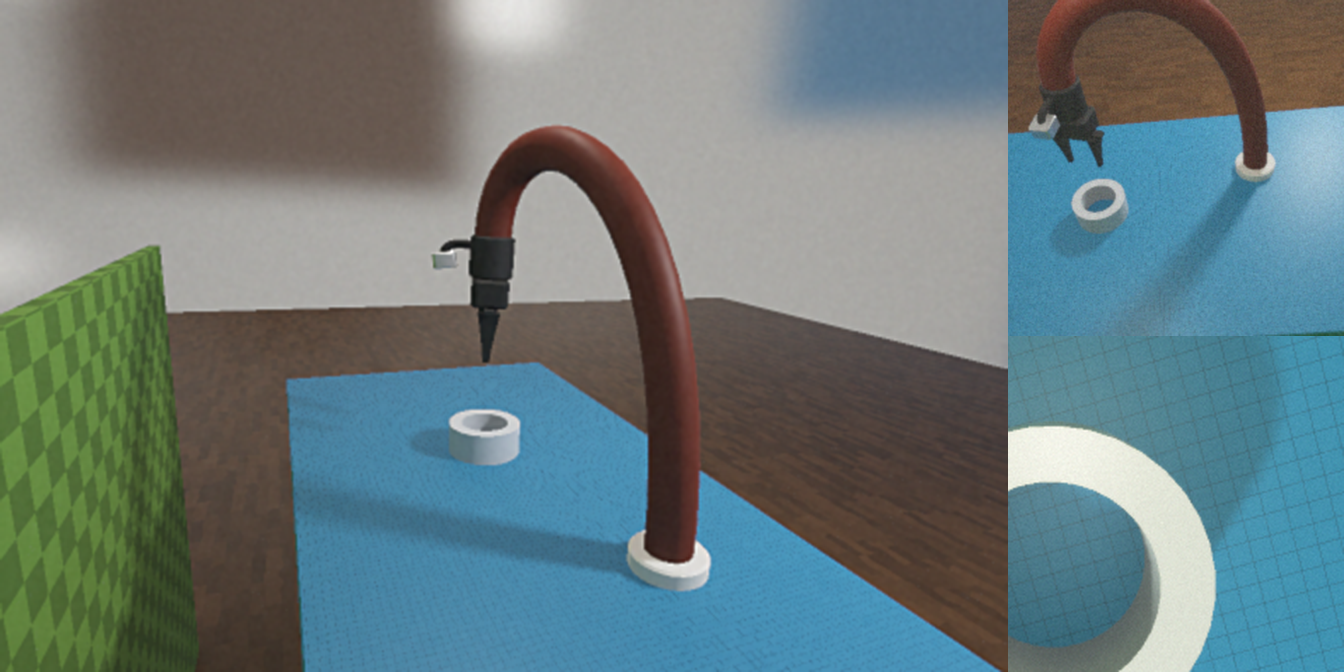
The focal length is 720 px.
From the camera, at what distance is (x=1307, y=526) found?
0.309 meters

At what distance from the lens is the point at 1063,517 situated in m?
0.293

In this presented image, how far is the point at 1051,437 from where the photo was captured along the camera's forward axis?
0.240 m

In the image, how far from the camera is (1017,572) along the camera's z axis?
0.293m
